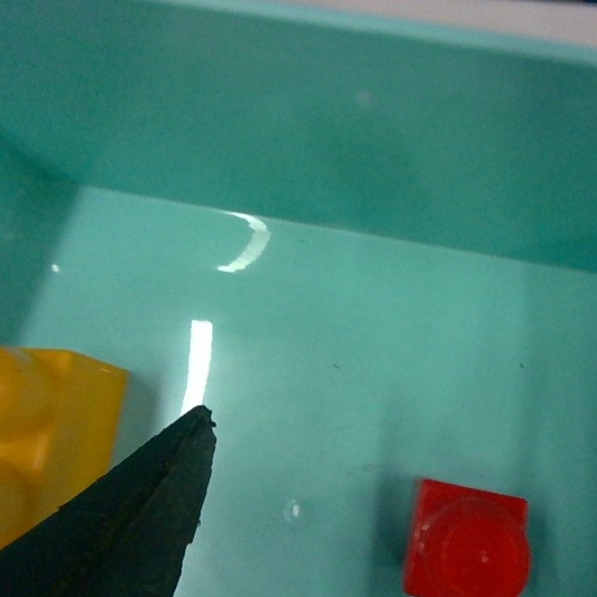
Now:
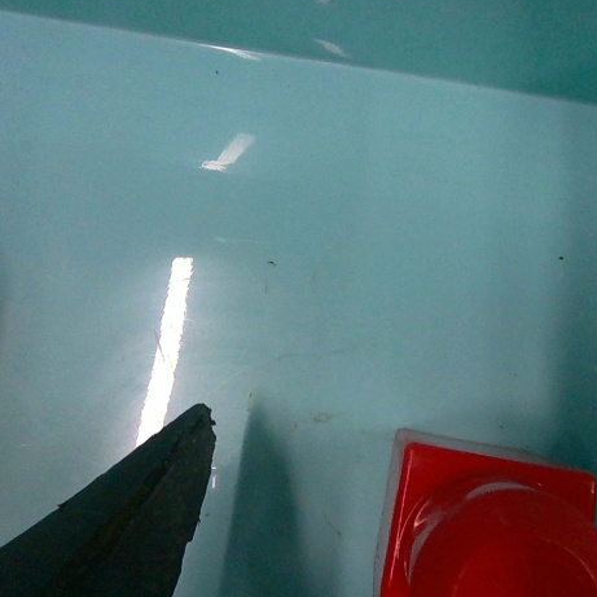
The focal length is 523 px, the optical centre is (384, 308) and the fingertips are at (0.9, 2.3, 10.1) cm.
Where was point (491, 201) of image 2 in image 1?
[477, 328]
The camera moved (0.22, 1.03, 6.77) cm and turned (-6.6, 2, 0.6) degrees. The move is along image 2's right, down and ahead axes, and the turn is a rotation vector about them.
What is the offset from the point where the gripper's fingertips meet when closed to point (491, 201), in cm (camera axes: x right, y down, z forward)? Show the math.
Same point in image 1: (477, 328)
Lens distortion: small
Without the rotation = (477, 328) rotated by (6.6, -2, -0.6) degrees = (458, 267)
Shift in y = 267 - 201 = 66 px
Pixels from centre = 267 - 308 = -41 px
Depth = (focal length · move down - pixels from centre · move ahead) / shift = (523 · 1.03 - (-41) · 6.77) / 66 = (538.69 - (-277.57)) / 66 = 816.26 / 66 = 12.4 cm
Right of the camera = (x - centre x) · depth / focal length = (491 - 384) · 12.4 / 523 = 2.5 cm
Down from the camera = (y - centre y) · depth / focal length = (201 - 308) · 12.4 / 523 = -2.5 cm
From the fingertips = (right, down, depth) - fingertips = (2.5, -2.5, 12.4) - (0.9, 2.3, 10.1) = (1.6, -4.8, 2.3) cm
Would the fingertips close on that exact spot? no
